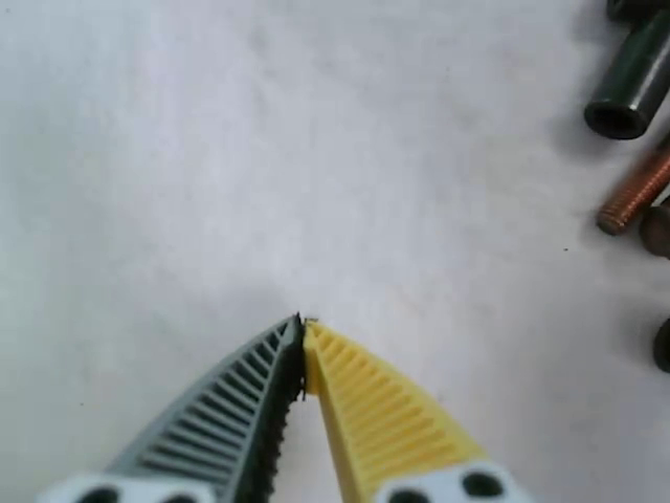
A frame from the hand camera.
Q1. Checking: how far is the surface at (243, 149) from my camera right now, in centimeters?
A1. 15.8cm

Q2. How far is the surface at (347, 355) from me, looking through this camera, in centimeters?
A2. 11.3cm

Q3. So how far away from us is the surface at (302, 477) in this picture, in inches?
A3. 5.4in

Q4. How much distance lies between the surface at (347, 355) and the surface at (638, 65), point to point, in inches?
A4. 4.7in

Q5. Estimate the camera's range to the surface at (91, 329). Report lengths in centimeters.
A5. 15.0cm

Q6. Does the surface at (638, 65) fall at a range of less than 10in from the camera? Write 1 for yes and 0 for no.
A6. 1

